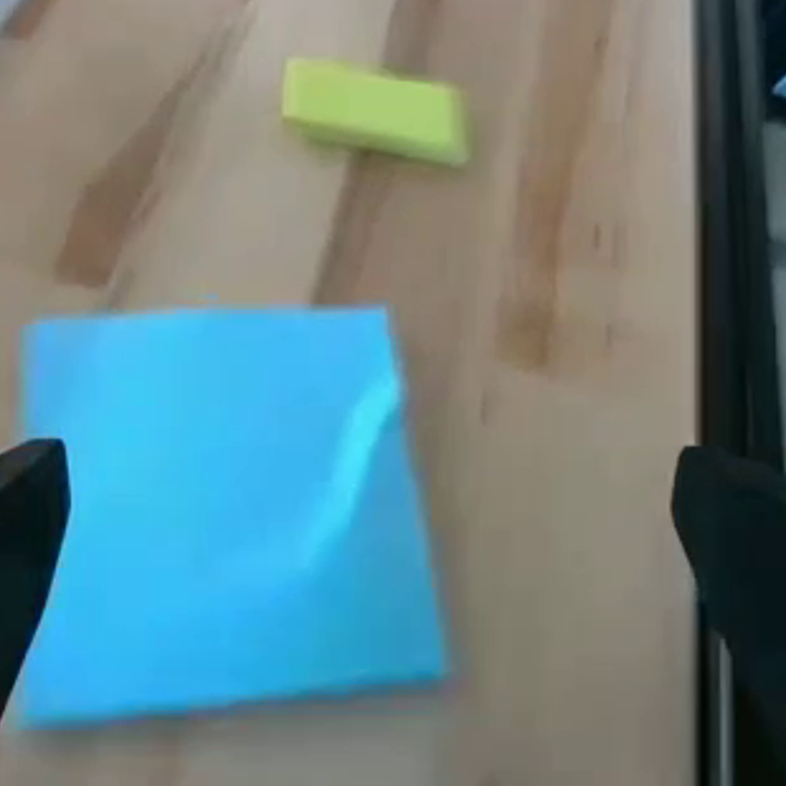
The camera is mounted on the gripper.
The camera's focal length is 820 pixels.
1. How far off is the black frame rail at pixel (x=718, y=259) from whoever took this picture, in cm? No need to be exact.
22
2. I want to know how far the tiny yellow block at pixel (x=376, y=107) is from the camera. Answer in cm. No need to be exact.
22
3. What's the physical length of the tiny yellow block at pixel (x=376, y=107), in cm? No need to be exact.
5
